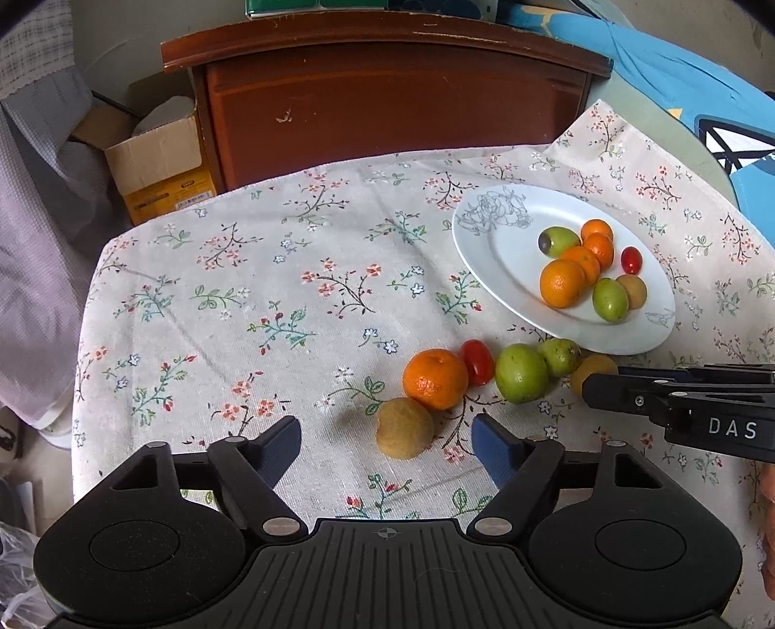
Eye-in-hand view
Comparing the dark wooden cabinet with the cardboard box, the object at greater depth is the cardboard box.
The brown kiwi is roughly 2.7 cm across.
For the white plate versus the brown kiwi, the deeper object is the white plate.
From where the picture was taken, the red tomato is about 19.2 cm away.
